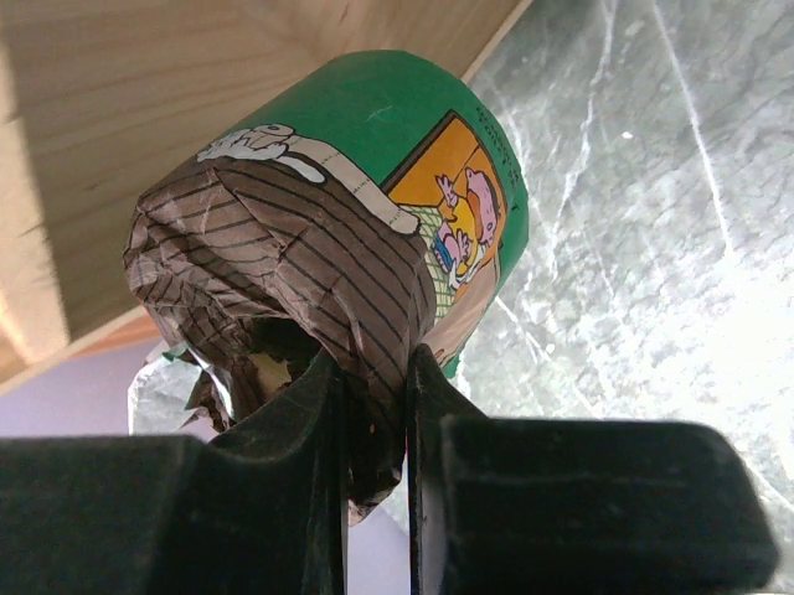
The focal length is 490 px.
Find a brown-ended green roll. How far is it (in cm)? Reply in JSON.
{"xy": [349, 223], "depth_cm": 10.7}
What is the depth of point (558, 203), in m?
0.323
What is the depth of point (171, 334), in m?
0.135
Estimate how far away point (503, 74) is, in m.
0.302
